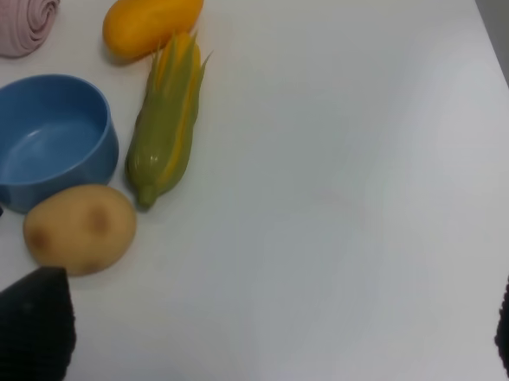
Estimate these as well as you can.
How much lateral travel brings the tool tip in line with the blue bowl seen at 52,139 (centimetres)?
20.2 centimetres left or so.
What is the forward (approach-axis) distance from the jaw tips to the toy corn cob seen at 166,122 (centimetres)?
Roughly 32.0 centimetres.
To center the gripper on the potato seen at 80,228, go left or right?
It's left for the potato seen at 80,228.
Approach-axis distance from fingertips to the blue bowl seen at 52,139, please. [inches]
Around 13.7 inches to go.
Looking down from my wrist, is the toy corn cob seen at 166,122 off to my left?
Yep.
